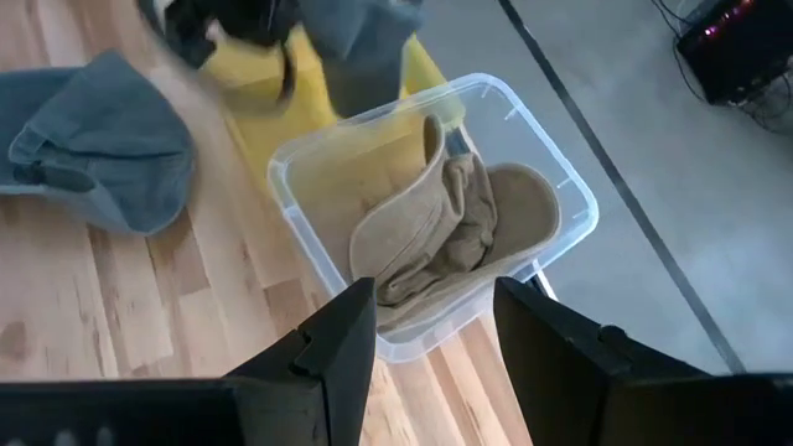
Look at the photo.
left shift needed to align gripper with the tan hat at pixel [468, 221]?
No.

Suppose you drive the end effector forward by 6.2 inches. Would you still come up short of the tan hat at pixel [468, 221]?
Yes.

